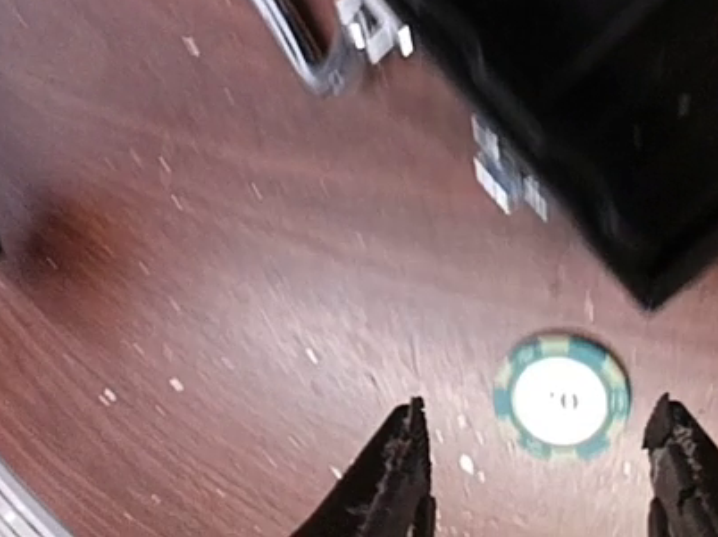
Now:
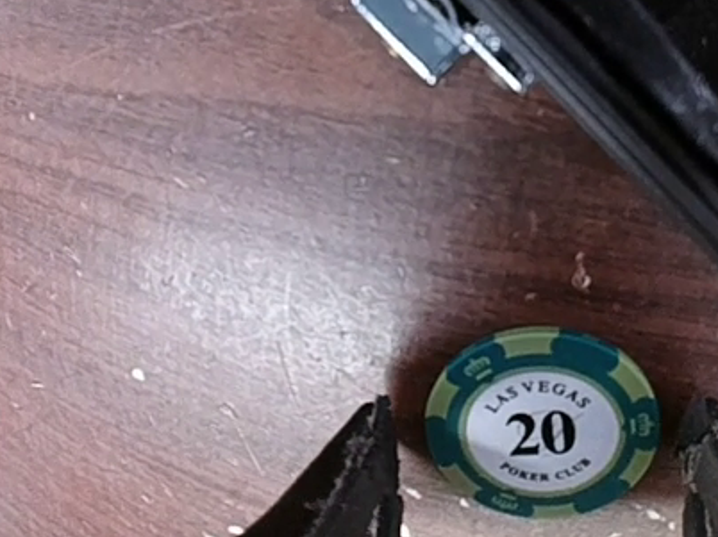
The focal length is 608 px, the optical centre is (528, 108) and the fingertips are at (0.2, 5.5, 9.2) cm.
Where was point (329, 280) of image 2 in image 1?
[445, 303]
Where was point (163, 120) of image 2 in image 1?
[350, 202]
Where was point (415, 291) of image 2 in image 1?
[494, 311]
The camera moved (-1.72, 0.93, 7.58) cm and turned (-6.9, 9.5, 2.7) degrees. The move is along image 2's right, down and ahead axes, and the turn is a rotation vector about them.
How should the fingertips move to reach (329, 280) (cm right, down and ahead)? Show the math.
In image 1: (445, 303)
Lens distortion: large, but it mostly cancels out here
With the camera's turn undone = (445, 303) rotated by (6.9, -9.5, -2.7) degrees = (351, 236)
Parallax in y = 236 - 280 = -44 px
Pixels from centre = 236 - 108 = 128 px
Depth = (focal length * move down - pixels from centre * move ahead) / parallax = (608 * 0.93 - 128 * 7.58) / (-44) = (565.44 - 970.24) / (-44) = -404.8 / (-44) = 9.2 cm
Right of the camera ≈ -3.2 cm
Down from the camera ≈ 2.8 cm
Offset = (right, down, depth) - fingertips = (-3.2, 2.8, 9.2) - (0.2, 5.5, 9.2) = (-3.4, -2.7, 0.0) cm
Between the fingers? no
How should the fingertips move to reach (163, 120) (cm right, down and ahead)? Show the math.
In image 1: (350, 202)
Lens distortion: too large to triangulate
Depth by eye ≈ 9.4 cm
Right of the camera ≈ -6.5 cm
Down from the camera ≈ 0.2 cm
Offset = (right, down, depth) - fingertips = (-6.5, 0.2, 9.4) - (0.2, 5.5, 9.2) = (-6.7, -5.3, 0.2) cm
Between the fingers? no
